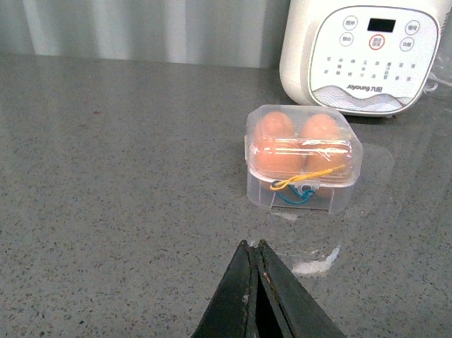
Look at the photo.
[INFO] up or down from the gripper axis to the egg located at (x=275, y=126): down
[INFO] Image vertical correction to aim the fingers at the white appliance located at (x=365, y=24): up
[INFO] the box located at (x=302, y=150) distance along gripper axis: 0.191 m
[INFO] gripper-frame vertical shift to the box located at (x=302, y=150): down by 0.057 m
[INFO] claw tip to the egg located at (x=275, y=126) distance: 0.241 m
